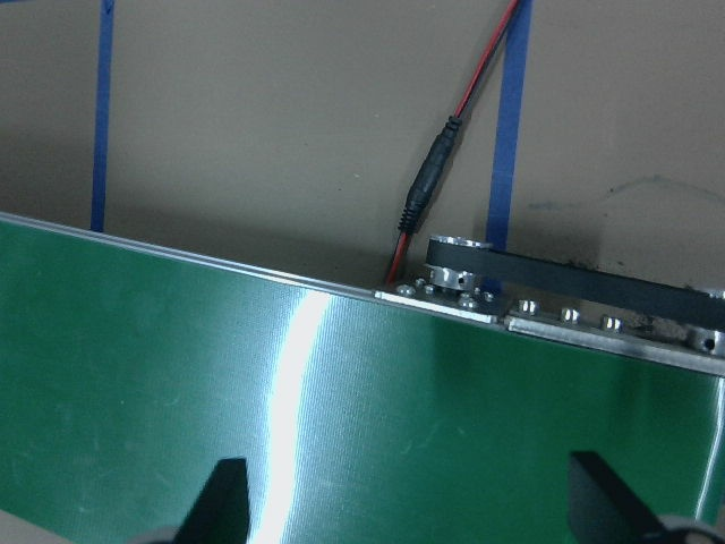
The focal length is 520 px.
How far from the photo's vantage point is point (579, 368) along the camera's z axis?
17.9 cm

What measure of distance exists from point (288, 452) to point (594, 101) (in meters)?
0.204

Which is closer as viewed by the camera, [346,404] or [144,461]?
[346,404]

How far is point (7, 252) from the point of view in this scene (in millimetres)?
263

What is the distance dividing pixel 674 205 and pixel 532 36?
9.9 cm

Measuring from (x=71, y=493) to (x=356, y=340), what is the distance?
17.2 centimetres

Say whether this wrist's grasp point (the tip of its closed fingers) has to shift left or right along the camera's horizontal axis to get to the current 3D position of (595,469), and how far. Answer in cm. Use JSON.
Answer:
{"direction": "right", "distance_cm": 4.6}

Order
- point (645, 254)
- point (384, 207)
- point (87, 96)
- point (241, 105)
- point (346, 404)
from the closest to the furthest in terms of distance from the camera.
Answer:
point (346, 404)
point (645, 254)
point (384, 207)
point (241, 105)
point (87, 96)

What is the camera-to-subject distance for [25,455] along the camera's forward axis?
26.5cm

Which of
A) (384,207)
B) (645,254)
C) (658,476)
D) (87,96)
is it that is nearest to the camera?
(658,476)

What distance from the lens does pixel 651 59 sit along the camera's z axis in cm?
22.8

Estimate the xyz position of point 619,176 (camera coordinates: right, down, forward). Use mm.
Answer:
(112, -41, 234)

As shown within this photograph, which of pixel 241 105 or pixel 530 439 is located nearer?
pixel 530 439

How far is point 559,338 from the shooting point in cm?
18.0

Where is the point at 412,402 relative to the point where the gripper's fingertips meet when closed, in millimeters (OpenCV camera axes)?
(6, -9, 40)

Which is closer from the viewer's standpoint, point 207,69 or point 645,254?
point 645,254

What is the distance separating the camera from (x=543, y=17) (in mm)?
240

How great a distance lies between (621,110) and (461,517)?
0.185 m

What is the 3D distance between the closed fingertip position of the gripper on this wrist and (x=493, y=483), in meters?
0.051

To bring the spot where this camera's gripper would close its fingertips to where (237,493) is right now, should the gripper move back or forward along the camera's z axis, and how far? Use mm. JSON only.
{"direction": "back", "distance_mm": 26}

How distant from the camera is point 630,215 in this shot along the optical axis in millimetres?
234

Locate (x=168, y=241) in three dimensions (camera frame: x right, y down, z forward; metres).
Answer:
(-0.119, -0.016, 0.311)

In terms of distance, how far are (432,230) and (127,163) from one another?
192 millimetres

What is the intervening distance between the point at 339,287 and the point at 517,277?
0.232 feet

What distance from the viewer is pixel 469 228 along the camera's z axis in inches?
10.07

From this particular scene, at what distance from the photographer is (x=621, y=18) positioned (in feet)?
0.755

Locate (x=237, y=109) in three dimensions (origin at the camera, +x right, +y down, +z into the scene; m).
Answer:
(-0.074, -0.089, 0.292)
